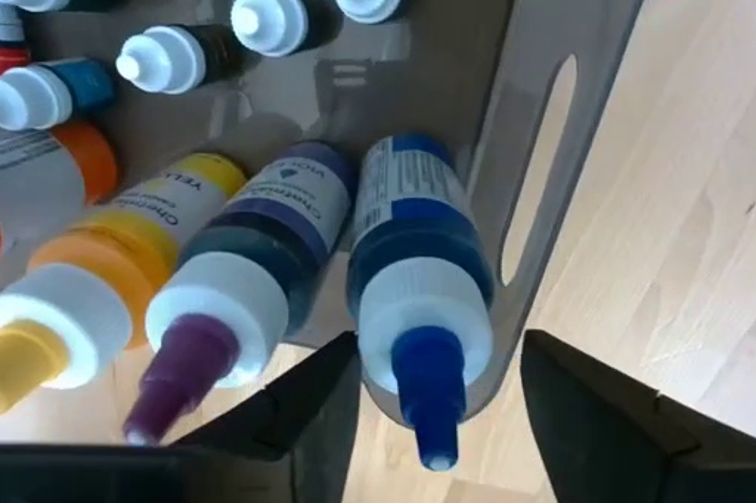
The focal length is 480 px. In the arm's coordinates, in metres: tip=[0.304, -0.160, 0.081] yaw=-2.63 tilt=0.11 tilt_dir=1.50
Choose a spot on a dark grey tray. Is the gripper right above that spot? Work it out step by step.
Dark grey tray: pixel (498, 89)
Where the gripper would land: (428, 353)
Offset right in the image ≈ 0.024 m
Offset up in the image ≈ 0.049 m
Image right, in the arm's axes = (cos(yaw), sin(yaw)) = (cos(-2.63), sin(-2.63)) = (-0.872, -0.490)
Image up, in the arm's axes = (-sin(yaw), cos(yaw)) = (0.490, -0.872)
Move = offset right × image right + offset up × image up = 0.024 × (-0.872, -0.490) + 0.049 × (0.490, -0.872) = (0.003, -0.054) m
Target = tip + move = (0.304, -0.160) + (0.003, -0.054) = (0.307, -0.214) m
Distance to move = √(0.003² + (-0.054)²) = 0.054 m
Lined up (within 0.02 m)? 0.054 ≥ 0.02, so no
